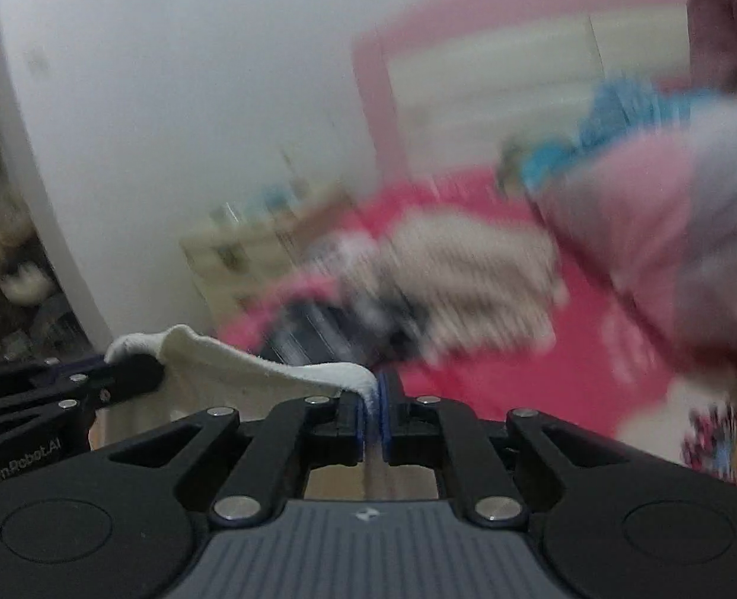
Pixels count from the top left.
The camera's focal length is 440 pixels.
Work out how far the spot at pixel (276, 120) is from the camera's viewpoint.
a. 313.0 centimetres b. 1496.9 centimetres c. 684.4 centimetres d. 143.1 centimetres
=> d. 143.1 centimetres
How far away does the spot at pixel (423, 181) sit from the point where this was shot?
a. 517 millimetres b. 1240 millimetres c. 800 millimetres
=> b. 1240 millimetres
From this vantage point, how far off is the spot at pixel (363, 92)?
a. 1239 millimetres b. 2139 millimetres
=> a. 1239 millimetres
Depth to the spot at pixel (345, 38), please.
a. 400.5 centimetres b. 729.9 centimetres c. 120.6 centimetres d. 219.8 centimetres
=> c. 120.6 centimetres
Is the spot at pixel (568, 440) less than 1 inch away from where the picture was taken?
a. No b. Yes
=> a. No
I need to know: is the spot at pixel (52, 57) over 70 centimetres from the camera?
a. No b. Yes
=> b. Yes
